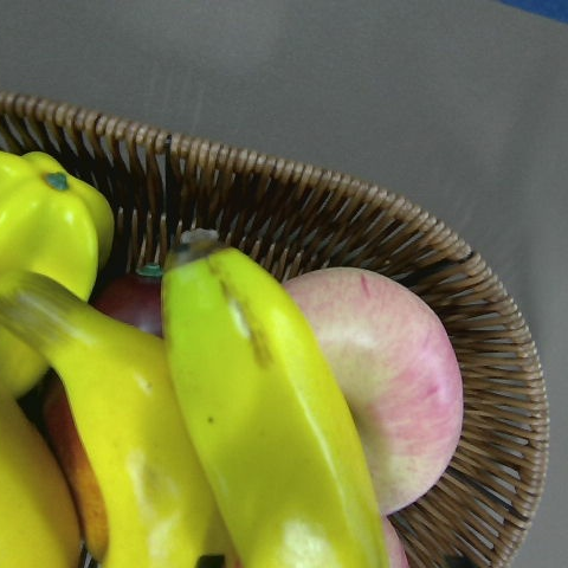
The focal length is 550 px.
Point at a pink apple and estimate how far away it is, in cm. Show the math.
Location: (383, 342)
Endpoints: (347, 267), (438, 478)
Size in the image = √((438 - 347)² + (478 - 267)²) = 230 px
Physical size ≈ 7.2 cm
Depth = focal length · physical size / size in the image = 550 · 7.2 / 230 = 17.2 cm
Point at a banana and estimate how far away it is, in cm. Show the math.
Location: (259, 397)
Endpoints: (191, 436), (335, 381)
Size in the image = √((335 - 191)² + (436 - 381)²) = 154 px
Physical size ≈ 3.6 cm
Depth = focal length · physical size / size in the image = 550 · 3.6 / 154 = 12.9 cm
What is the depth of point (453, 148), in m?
0.217
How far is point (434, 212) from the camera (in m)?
0.223
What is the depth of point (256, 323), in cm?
12.4
